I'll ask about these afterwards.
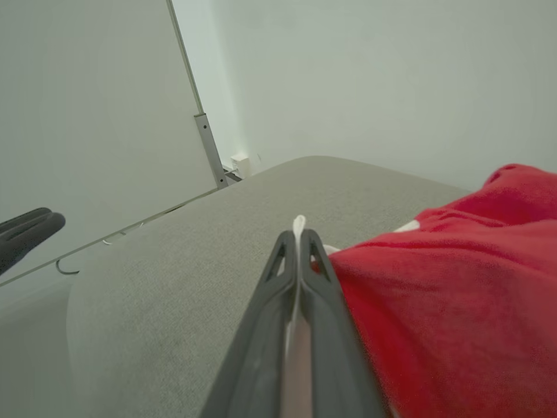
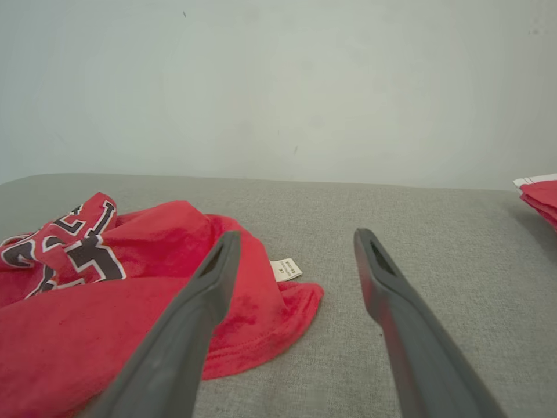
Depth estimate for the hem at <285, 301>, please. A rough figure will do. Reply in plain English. It's roughly 0.21 m from the lens.
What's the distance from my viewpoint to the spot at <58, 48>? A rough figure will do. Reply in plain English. That's 0.63 m.
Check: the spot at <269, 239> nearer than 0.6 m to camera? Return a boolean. true
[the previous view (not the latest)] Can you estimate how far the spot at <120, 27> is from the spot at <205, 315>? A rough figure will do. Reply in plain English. I'd say 0.96 m.
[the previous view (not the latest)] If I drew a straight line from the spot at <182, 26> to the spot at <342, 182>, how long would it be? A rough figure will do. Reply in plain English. That's roughly 0.87 m.
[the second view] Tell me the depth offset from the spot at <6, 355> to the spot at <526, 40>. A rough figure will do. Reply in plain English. Approximately 0.24 m.
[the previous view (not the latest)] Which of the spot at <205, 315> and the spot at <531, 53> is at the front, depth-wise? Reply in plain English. The nearer one is the spot at <205, 315>.
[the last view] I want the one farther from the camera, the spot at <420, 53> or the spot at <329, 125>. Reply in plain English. The farther one is the spot at <329, 125>.
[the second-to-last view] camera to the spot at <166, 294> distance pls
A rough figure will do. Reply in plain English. 0.33 m or so.
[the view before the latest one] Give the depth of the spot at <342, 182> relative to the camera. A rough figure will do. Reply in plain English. Close to 0.44 m.
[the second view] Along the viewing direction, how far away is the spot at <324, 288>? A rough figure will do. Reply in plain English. It's 0.24 m away.
